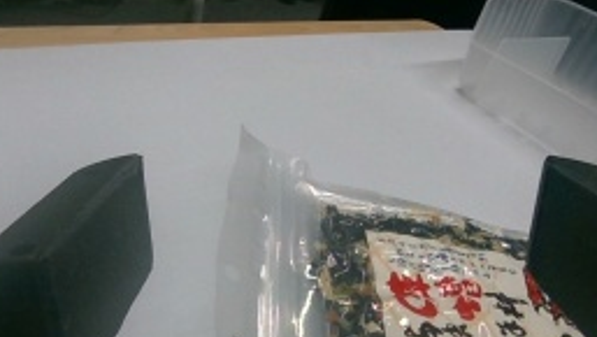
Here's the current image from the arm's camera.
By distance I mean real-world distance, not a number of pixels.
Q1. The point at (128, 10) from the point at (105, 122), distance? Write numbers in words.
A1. one hundred ninety-five centimetres

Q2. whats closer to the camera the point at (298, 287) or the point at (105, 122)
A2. the point at (298, 287)

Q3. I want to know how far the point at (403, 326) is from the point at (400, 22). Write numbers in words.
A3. fifty-eight centimetres

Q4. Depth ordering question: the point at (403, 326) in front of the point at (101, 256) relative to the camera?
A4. no

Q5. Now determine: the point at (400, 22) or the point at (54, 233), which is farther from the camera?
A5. the point at (400, 22)

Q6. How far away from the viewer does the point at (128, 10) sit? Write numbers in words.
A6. two hundred eight centimetres

